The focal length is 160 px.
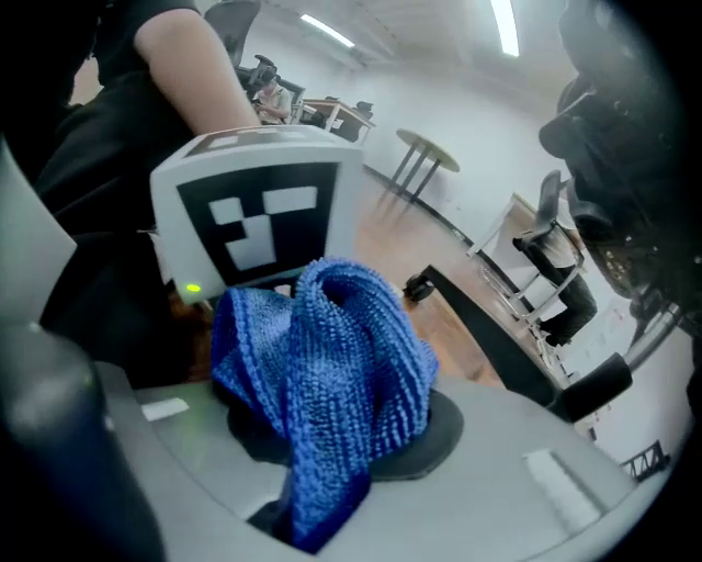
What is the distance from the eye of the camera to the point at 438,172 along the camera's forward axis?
2.088m

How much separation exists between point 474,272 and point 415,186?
6.018 feet

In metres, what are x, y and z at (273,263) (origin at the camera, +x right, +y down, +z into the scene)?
(-0.034, -0.005, 0.070)

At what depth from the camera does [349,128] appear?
239.1 centimetres

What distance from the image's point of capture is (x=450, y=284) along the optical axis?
28.7 cm

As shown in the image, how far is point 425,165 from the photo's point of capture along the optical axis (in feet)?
6.867

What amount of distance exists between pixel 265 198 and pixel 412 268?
1.773 feet

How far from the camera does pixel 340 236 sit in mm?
77

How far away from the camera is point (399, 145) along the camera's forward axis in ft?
7.303

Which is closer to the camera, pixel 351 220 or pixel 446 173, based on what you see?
pixel 351 220

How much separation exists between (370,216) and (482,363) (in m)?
0.687

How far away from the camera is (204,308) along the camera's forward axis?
16.5 cm

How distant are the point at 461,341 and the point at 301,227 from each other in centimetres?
45.6

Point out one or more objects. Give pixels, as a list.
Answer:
- blue cloth (328, 361)

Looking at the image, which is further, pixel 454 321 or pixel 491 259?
pixel 491 259

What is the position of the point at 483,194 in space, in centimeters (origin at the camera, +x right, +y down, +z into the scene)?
(188.8, -114.1, 181.8)

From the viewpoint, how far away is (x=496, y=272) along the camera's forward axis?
184.9cm

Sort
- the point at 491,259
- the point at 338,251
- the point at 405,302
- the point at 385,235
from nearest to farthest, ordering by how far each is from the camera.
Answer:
the point at 338,251, the point at 405,302, the point at 385,235, the point at 491,259
